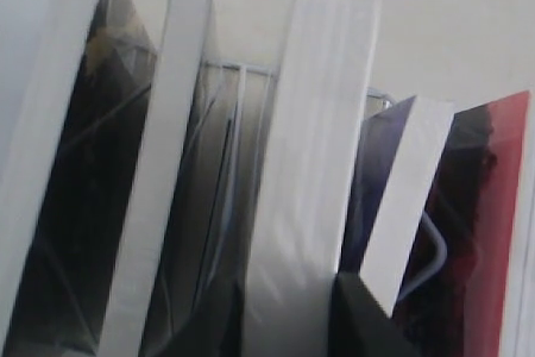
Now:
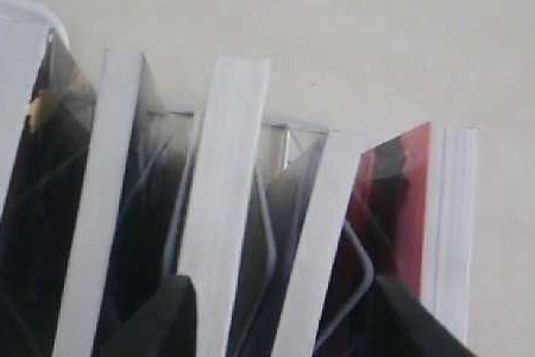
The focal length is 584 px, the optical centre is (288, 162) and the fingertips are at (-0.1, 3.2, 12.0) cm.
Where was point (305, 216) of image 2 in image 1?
[384, 191]
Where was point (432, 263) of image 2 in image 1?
[521, 250]
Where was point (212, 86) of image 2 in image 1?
[291, 31]
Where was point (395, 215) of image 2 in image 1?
[475, 194]
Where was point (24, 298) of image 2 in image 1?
[68, 253]
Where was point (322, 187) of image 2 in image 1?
[404, 159]
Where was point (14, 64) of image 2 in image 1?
out of view
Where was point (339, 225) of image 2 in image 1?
[422, 203]
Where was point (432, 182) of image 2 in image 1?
[527, 159]
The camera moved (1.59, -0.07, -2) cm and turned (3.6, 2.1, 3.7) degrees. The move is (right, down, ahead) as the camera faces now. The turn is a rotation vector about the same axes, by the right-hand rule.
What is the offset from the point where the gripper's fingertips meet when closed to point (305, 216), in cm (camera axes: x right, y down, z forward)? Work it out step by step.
In image 1: (384, 191)
Lens distortion: small
Without the rotation = (384, 191) rotated by (-3.6, -2.1, -3.7) degrees = (365, 222)
Disparity in x = 365 - 305 = 60 px
Pixels from centre = 365 - 288 = 77 px
Depth = (focal length * move right - pixels from centre * move ahead) / disparity = (584 * 1.59 - 77 * (-2)) / 60 = (928.56 - (-154)) / 60 = 1082.56 / 60 = 18.0 cm
Right of the camera = (x - centre x) * depth / focal length = (305 - 288) * 18.0 / 584 = 0.5 cm
Down from the camera = (y - centre y) * depth / focal length = (216 - 162) * 18.0 / 584 = 1.7 cm
Offset = (right, down, depth) - fingertips = (0.5, 1.7, 18.0) - (-0.1, 3.2, 12.0) = (0.6, -1.5, 6.0) cm
Between the fingers? no
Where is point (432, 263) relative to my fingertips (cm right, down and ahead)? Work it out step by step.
In image 1: (521, 250)
Lens distortion: small
Without the rotation = (521, 250) rotated by (-3.6, -2.1, -3.7) degrees = (505, 272)
Disparity in x = 505 - 432 = 73 px
Pixels from centre = 505 - 288 = 217 px
Depth = (focal length * move right - pixels from centre * move ahead) / disparity = (584 * 1.59 - 217 * (-2)) / 73 = (928.56 - (-434)) / 73 = 1362.56 / 73 = 18.7 cm
Right of the camera = (x - centre x) * depth / focal length = (432 - 288) * 18.7 / 584 = 4.6 cm
Down from the camera = (y - centre y) * depth / focal length = (263 - 162) * 18.7 / 584 = 3.2 cm
Offset = (right, down, depth) - fingertips = (4.6, 3.2, 18.7) - (-0.1, 3.2, 12.0) = (4.7, 0.0, 6.7) cm
Between the fingers? no
